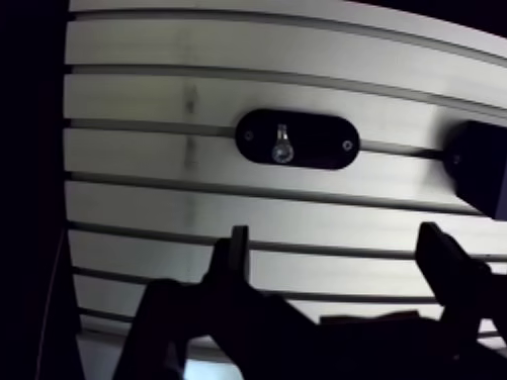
For a 1.3 inches opening, is the black oval holder near (322,134) narrow enough? No.
how big is the black oval holder near (322,134) lengthwise
Round it. 4 inches.
